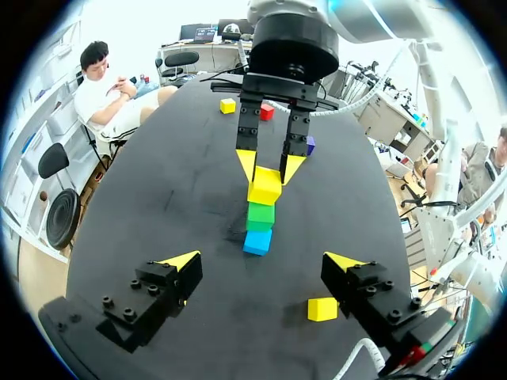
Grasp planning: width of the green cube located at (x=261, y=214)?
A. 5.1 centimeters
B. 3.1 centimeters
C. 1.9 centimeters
B
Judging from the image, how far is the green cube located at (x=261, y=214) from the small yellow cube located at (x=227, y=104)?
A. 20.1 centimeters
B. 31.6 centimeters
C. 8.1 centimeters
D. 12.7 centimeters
B
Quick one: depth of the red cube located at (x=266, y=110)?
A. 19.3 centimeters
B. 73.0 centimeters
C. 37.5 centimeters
C
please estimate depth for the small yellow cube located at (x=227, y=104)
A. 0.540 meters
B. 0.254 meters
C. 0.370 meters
C
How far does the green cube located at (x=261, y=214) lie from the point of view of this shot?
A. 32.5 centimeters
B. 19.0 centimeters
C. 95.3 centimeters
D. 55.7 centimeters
B
